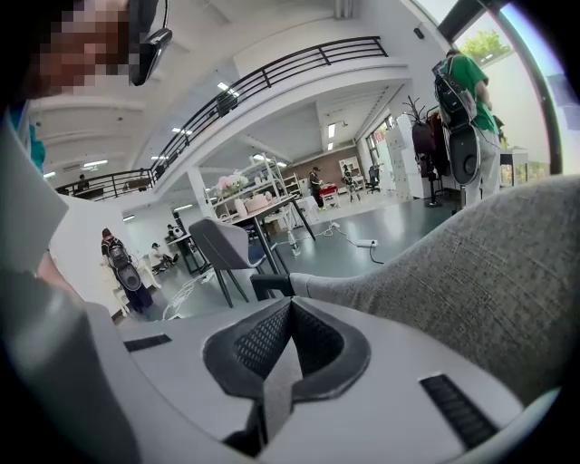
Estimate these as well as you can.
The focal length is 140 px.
[request] Which object, point x=212, y=141 or point x=215, y=160, has more distance to the camera?
[reply] point x=215, y=160
[request] Work out how far point x=385, y=247 is from the camera's viewpoint. Use meters.
[reply] 1.23
[request] Point x=385, y=247 to point x=215, y=160, how far (meters)?
[reply] 4.88
[request] Figure out the depth difference between point x=330, y=178 and the closer point x=333, y=228
Use meters.
[reply] 3.74
[request] How far away does point x=184, y=272 sit from the point where this was shot (meters)?
[reply] 2.48
[request] the depth at point x=290, y=262 (meters)?
[reply] 1.64
